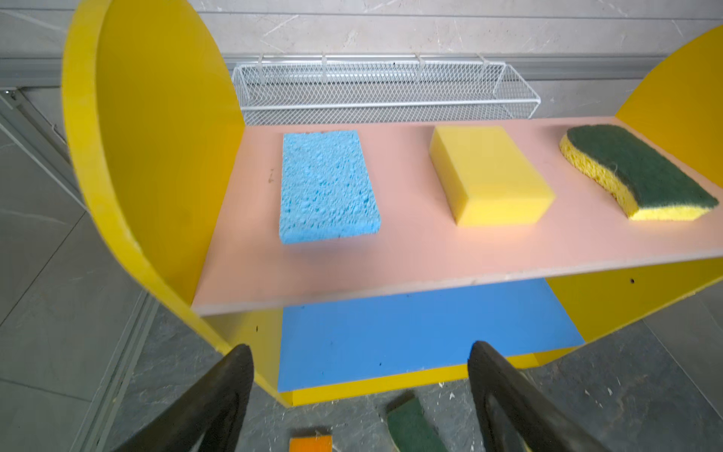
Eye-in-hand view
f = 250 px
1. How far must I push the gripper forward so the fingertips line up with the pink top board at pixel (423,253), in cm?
9.4
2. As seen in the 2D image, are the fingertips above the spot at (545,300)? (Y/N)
N
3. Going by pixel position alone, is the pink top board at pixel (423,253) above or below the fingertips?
above
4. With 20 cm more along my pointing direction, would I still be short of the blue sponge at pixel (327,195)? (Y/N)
N
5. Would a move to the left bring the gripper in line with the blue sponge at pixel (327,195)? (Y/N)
Y
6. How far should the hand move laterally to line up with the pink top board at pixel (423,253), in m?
0.046 to the right
